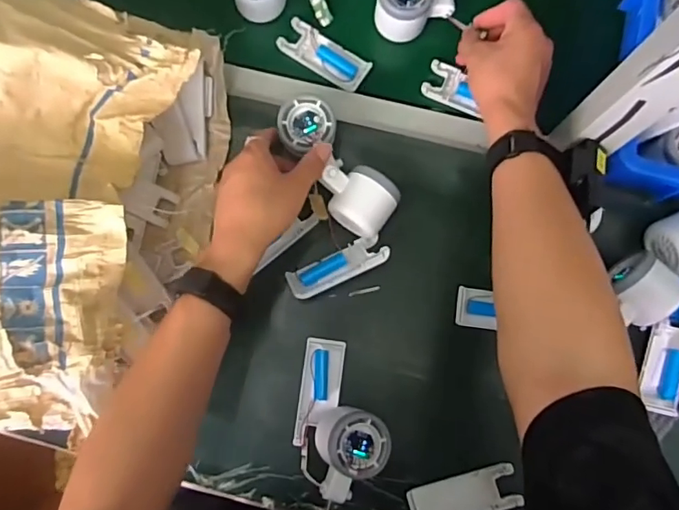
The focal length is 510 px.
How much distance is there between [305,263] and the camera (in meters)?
0.55

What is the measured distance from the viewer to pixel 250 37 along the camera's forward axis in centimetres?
61.2

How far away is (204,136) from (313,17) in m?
0.19

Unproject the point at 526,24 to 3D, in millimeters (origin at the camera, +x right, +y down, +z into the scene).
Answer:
(179, -220, 515)

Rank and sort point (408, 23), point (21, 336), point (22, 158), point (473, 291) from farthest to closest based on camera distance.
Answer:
point (408, 23), point (473, 291), point (22, 158), point (21, 336)

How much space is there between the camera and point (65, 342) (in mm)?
389

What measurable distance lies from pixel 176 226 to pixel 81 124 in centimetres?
14.1

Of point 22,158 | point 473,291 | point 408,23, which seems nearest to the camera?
point 22,158

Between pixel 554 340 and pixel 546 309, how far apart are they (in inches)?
0.93

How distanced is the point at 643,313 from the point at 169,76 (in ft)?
1.63

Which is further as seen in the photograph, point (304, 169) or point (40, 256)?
point (304, 169)

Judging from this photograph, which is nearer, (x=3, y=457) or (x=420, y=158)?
(x=420, y=158)

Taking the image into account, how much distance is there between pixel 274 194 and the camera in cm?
43.7

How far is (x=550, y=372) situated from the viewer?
1.152ft

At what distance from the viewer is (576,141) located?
0.49 meters

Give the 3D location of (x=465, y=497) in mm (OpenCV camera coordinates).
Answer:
(122, 236, 499)

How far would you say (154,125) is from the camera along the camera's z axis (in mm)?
537

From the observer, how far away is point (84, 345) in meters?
0.39

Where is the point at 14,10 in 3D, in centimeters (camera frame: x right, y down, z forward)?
(-26.2, -19.6, 40.8)

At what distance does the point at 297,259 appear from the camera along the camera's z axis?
1.823 feet

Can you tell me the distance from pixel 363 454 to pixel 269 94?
40.0cm

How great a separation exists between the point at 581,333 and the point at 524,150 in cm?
17.3

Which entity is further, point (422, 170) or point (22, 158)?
point (422, 170)
